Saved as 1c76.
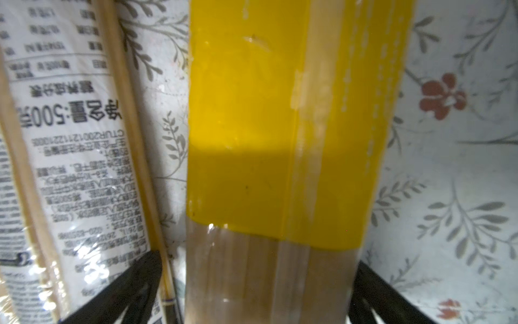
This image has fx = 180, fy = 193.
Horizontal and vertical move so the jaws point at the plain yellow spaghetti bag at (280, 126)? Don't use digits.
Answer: Right one centimetre, up seven centimetres.
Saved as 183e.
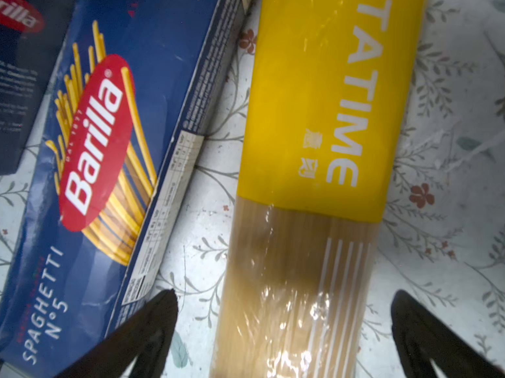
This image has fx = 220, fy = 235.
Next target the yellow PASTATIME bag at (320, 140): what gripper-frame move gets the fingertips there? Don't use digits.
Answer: Right two centimetres, up six centimetres, forward four centimetres.
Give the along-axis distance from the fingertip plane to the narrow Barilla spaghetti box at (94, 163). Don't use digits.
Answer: Four centimetres.
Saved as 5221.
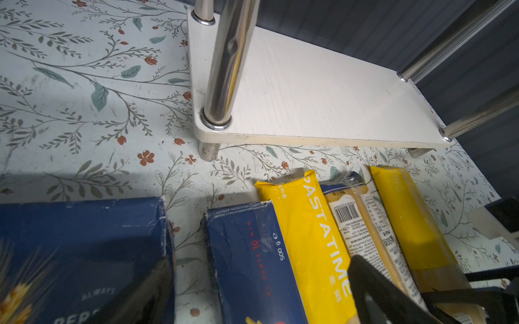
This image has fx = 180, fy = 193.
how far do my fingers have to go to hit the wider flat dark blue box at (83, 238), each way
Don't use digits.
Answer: Left ten centimetres, up one centimetre, forward one centimetre.
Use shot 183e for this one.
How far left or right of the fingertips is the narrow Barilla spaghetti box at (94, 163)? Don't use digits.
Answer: Left nine centimetres.
